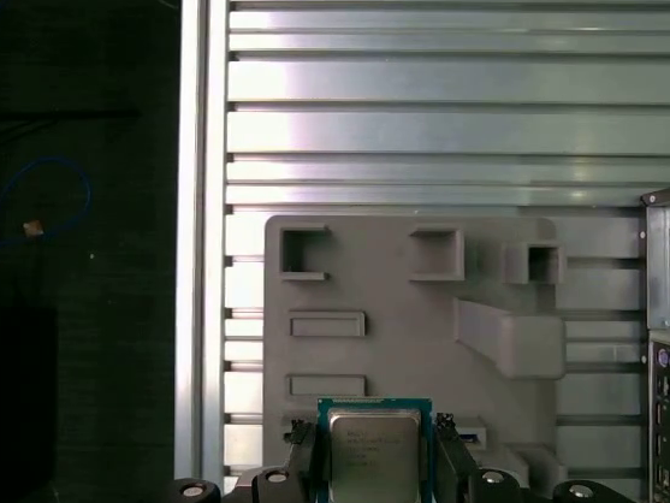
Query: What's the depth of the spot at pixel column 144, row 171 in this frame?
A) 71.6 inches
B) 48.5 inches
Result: B) 48.5 inches
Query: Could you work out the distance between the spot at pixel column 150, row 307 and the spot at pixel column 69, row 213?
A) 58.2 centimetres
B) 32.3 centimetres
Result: B) 32.3 centimetres
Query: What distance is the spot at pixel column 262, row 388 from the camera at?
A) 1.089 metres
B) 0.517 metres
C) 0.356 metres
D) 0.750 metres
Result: C) 0.356 metres
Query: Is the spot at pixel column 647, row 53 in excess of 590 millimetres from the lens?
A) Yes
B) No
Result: B) No
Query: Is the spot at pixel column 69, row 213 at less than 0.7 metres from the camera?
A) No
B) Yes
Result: A) No
